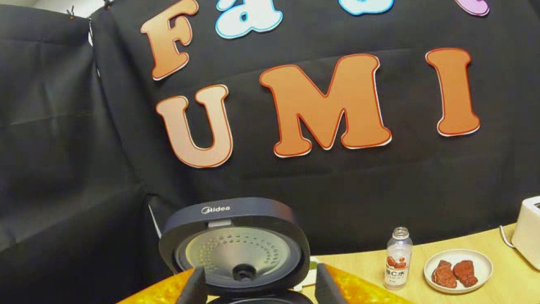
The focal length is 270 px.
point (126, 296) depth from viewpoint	793 millimeters
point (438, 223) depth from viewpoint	643 millimeters
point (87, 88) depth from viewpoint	908 millimeters
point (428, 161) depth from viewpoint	638 millimeters
